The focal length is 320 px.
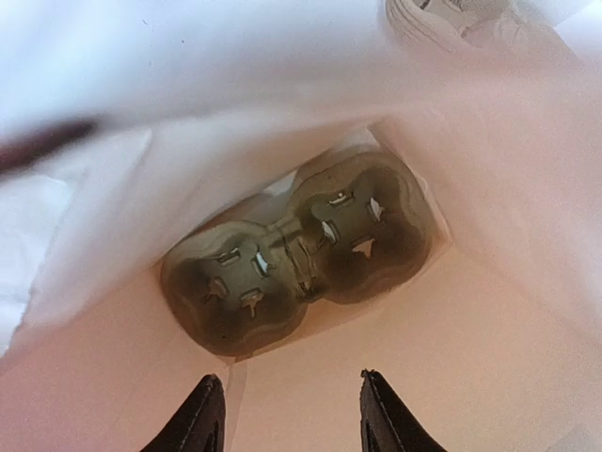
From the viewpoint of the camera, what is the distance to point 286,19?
0.27 meters

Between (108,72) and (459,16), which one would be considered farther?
(108,72)

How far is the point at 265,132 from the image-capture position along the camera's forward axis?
0.28 m

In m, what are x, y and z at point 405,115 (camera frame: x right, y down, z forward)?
(0.105, -0.105, 0.281)

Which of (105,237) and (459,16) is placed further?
(105,237)

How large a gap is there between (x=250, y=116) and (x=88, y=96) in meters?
0.18

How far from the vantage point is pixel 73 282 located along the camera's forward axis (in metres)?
0.29

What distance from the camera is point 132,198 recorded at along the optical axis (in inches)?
11.40

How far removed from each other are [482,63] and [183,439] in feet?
0.97

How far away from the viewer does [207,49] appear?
27.4 cm

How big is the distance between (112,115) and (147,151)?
59mm

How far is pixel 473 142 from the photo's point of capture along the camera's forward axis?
27.8 cm

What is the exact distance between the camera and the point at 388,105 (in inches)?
11.04

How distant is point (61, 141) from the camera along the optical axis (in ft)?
0.92

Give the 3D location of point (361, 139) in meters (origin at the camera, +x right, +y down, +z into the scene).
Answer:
(0.062, -0.080, 0.286)

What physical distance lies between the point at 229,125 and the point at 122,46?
156mm

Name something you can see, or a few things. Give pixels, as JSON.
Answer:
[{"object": "grey moulded-pulp two-cup carrier", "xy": [301, 250]}]
